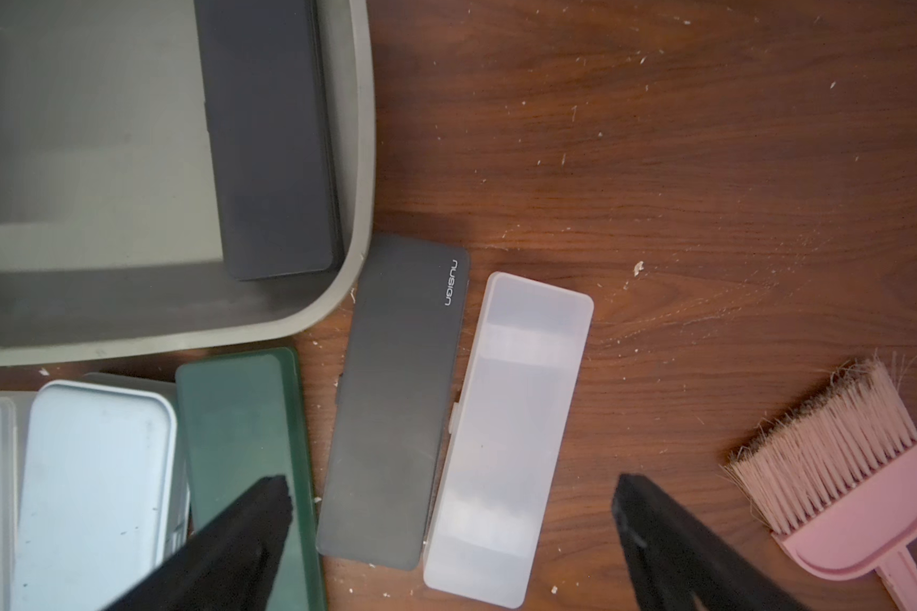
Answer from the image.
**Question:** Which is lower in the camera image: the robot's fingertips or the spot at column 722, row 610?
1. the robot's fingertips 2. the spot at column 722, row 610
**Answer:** 2

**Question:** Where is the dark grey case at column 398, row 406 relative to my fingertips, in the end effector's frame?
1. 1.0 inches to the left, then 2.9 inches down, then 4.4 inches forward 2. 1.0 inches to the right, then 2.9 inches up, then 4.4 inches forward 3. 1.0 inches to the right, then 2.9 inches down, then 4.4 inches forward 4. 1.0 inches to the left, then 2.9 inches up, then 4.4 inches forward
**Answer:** 1

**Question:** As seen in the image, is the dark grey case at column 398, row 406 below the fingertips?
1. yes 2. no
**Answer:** 2

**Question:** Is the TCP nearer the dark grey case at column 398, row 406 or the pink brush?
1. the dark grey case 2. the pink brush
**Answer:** 1

